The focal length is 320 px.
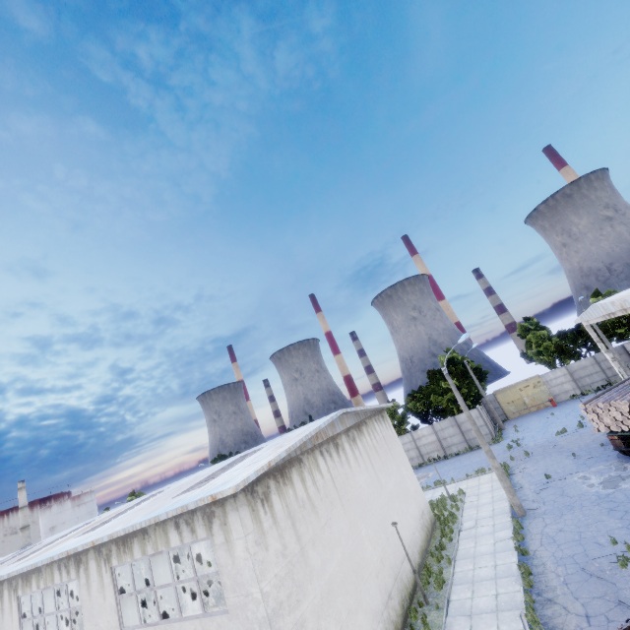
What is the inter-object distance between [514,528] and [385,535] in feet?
24.2

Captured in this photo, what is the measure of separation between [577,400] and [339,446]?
119 ft

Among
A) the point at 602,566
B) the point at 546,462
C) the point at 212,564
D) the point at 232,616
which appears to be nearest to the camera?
the point at 232,616

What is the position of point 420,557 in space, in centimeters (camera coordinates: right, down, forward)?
(577, 1323, 1717)

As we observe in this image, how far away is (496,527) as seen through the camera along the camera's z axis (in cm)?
1767

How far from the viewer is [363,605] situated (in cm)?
1179

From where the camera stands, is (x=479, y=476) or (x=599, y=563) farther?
(x=479, y=476)

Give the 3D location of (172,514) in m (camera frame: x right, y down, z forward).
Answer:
(-4.55, 6.38, 10.09)

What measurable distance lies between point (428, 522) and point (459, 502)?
4093 millimetres

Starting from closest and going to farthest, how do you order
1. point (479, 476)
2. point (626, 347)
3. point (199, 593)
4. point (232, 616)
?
point (232, 616), point (199, 593), point (479, 476), point (626, 347)

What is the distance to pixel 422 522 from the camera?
19578 mm

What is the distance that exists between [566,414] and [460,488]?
17944mm

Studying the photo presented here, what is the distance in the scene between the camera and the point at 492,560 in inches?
590

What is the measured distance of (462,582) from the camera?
14.4 metres

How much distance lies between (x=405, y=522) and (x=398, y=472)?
2922mm

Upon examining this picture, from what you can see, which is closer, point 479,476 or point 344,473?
point 344,473

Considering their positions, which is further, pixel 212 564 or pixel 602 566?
pixel 212 564

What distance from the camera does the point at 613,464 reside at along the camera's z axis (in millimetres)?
19047

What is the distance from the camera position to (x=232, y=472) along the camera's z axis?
12062mm

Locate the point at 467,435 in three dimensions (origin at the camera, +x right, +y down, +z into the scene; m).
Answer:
(17.22, 13.65, 35.66)

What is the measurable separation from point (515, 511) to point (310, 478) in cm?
1341

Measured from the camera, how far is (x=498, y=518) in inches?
729

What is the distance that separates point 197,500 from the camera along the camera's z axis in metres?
9.66
